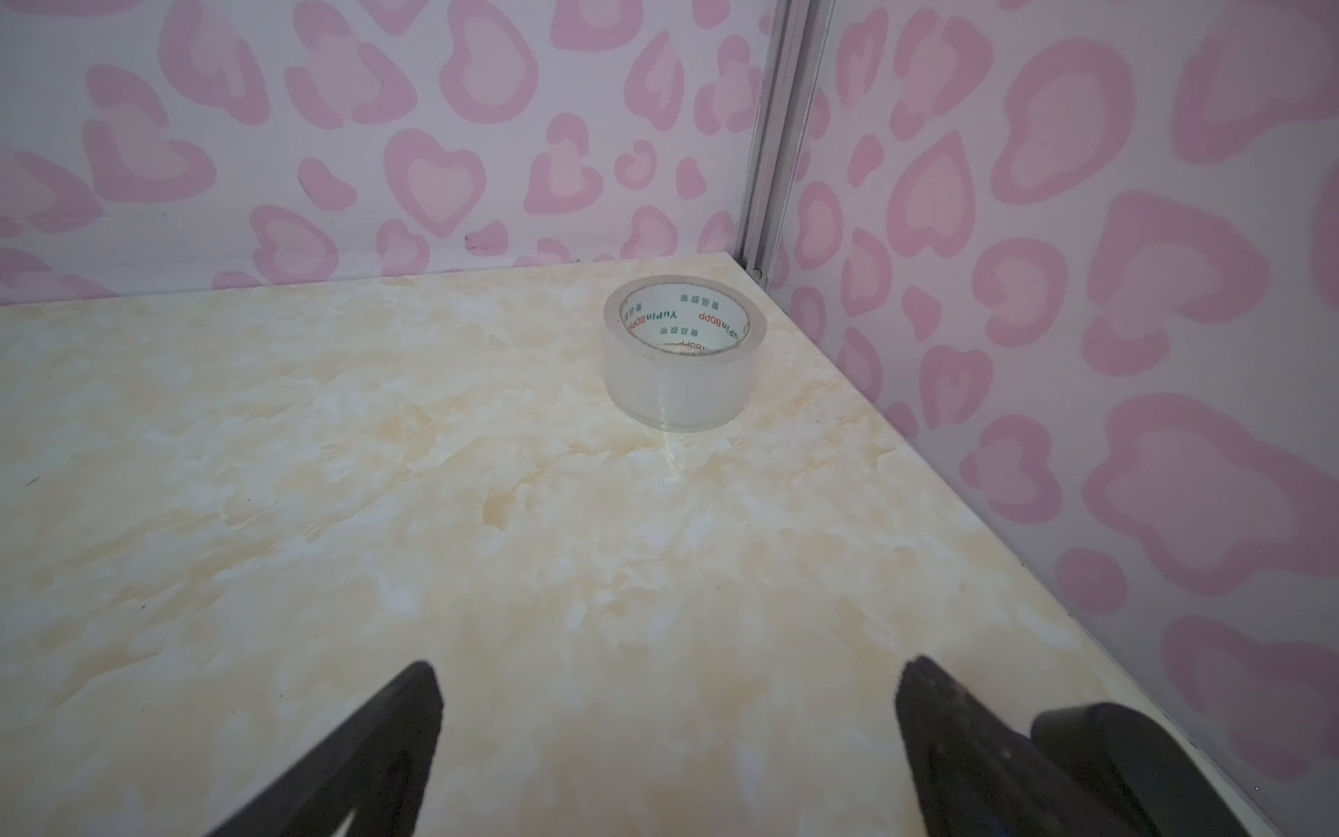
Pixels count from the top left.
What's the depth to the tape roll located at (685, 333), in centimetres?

33.6 centimetres

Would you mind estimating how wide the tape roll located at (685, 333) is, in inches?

3.4 inches

